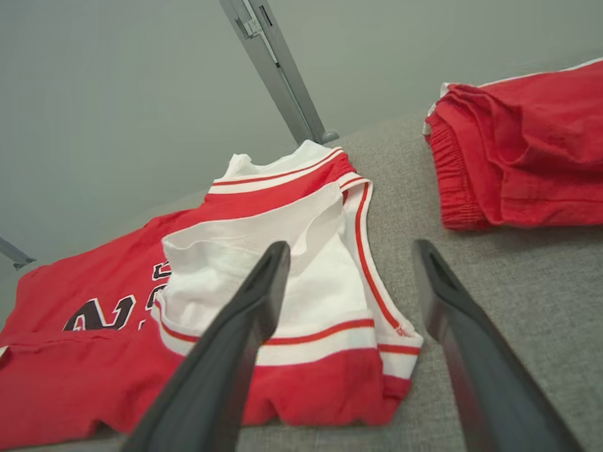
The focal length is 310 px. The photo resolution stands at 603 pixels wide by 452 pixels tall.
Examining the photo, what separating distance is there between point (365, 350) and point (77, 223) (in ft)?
3.290

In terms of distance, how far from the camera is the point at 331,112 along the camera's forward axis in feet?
2.118

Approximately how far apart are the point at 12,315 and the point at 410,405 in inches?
16.88

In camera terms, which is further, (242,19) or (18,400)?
(242,19)

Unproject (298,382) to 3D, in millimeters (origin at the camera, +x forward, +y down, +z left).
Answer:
(133, 67, 1)

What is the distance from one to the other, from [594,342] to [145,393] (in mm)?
215

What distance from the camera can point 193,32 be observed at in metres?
0.573

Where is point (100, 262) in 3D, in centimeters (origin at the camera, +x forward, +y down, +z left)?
(35.2, 3.9, 21.3)

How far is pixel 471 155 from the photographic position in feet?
0.502

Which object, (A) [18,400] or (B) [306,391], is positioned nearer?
(B) [306,391]

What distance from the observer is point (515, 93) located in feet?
0.634

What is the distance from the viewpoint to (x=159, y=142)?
72.1 centimetres

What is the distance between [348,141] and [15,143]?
2.679ft

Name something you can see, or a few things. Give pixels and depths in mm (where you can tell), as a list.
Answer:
- metal post [271, 62]: 591 mm
- white sleeve [289, 269]
- shorts [578, 144]: 116 mm

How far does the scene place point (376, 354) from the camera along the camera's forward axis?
12.3 cm

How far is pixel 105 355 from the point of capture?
8.85 inches

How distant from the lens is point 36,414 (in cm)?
20.9
